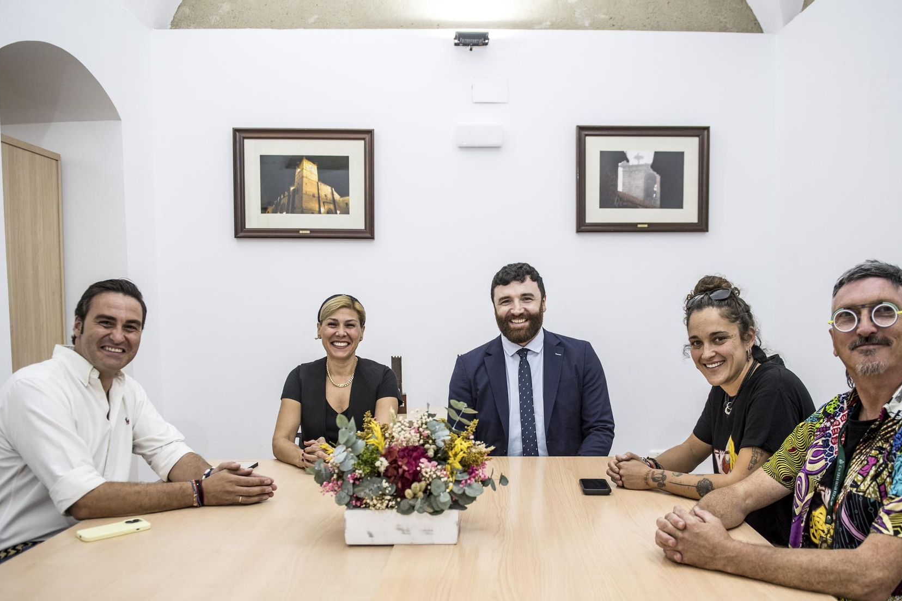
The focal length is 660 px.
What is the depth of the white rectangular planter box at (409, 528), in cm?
171.2
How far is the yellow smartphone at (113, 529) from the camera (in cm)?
180.1
